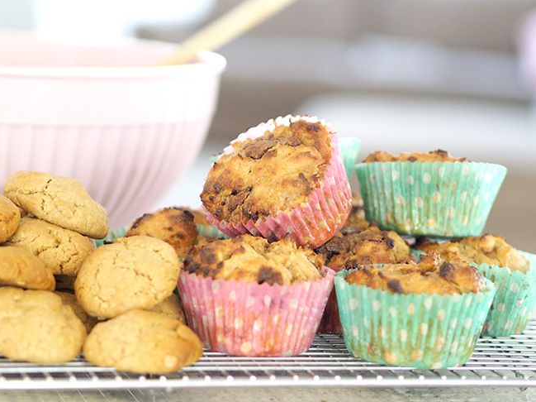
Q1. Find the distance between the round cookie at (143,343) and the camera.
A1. 47.3cm.

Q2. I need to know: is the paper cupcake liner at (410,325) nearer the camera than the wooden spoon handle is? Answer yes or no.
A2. Yes.

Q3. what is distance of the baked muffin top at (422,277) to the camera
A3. 52.2cm.

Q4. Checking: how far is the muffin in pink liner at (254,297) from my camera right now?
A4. 51.7cm.

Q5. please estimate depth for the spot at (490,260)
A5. 58.6cm.

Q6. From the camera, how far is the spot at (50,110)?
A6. 61.5cm.

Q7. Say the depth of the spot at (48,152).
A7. 62.5cm.

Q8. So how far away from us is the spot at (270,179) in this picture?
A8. 56.9cm.

